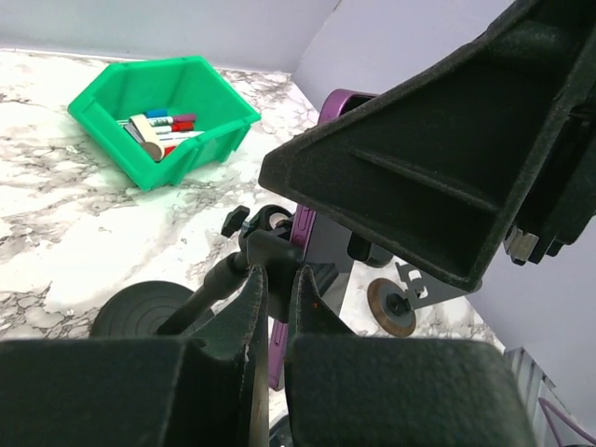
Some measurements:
Report the depth value at the spot at (231, 116). 49.1 centimetres.
For the spot at (105, 184) and the spot at (57, 251), which is farther from the camera? The spot at (105, 184).
Quick check: how far is the spot at (57, 251) from the spot at (231, 116)? 27.2 centimetres.
